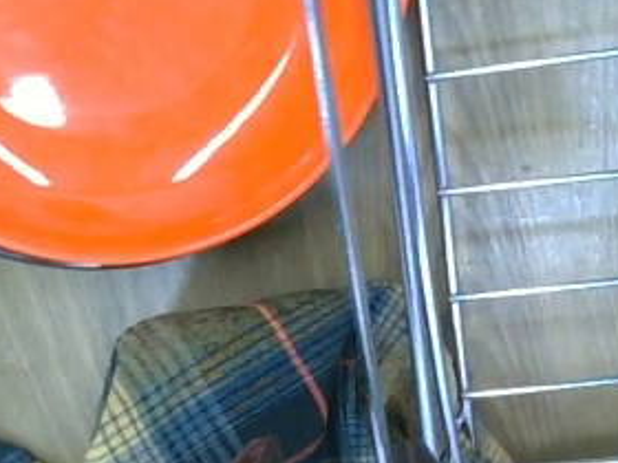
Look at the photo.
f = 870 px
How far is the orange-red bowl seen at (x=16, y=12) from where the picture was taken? 22.6 centimeters
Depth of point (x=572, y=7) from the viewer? 23.7 centimeters
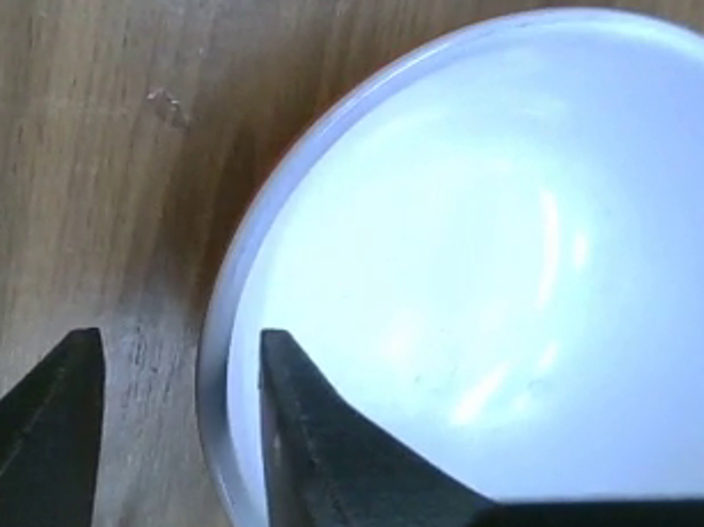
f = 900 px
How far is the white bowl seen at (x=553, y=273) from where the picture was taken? 19.9 centimeters
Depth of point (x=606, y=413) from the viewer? 19.7 centimeters
